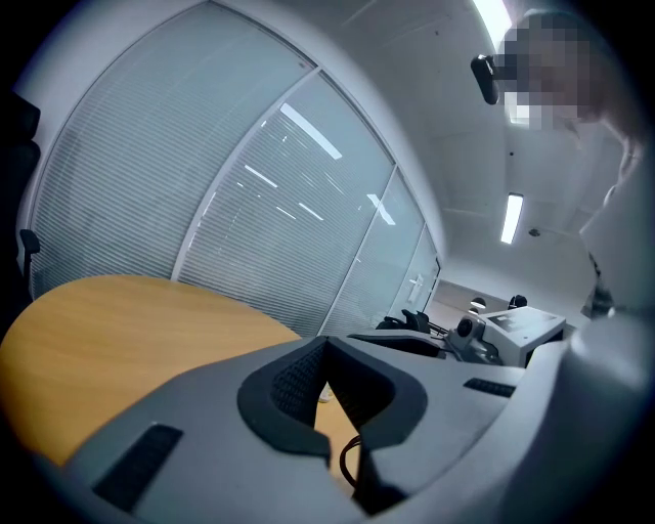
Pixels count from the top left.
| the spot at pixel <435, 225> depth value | 2.24m |
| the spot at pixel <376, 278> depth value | 1.55m |
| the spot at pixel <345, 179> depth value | 1.04m |
